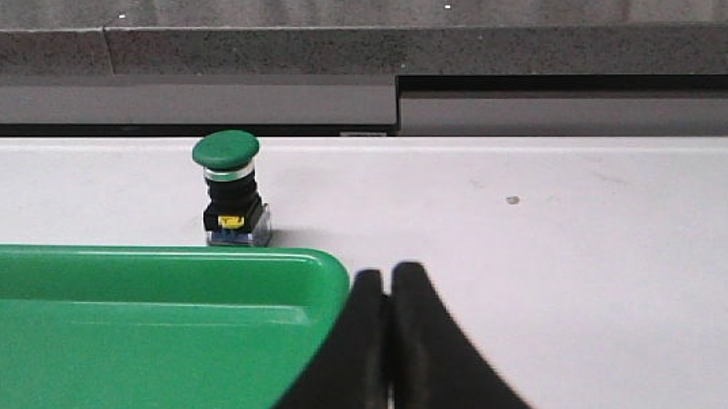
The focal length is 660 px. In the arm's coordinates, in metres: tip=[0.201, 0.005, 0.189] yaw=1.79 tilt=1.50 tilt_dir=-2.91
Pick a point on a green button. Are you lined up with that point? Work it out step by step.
Green button: pixel (229, 149)
Where the gripper would land if lowered vertically: below the image
Gap right in the image ≈ -0.102 m
Gap up in the image ≈ 0.254 m
Image right, in the arm's axes = (cos(yaw), sin(yaw)) = (cos(1.79), sin(1.79)) = (-0.217, 0.976)
Image up, in the arm's axes = (-sin(yaw), cos(yaw)) = (-0.976, -0.217)
Move = gap right × image right + gap up × image up = -0.102 × (-0.217, 0.976) + 0.254 × (-0.976, -0.217) = (-0.226, -0.155) m
Target = tip + move = (0.201, 0.005) + (-0.226, -0.155) = (-0.025, -0.150) m
Length of the move = √((-0.226)² + (-0.155)²) = 0.274 m
Lined up (within 0.02 m)? 0.274 ≥ 0.02, so no
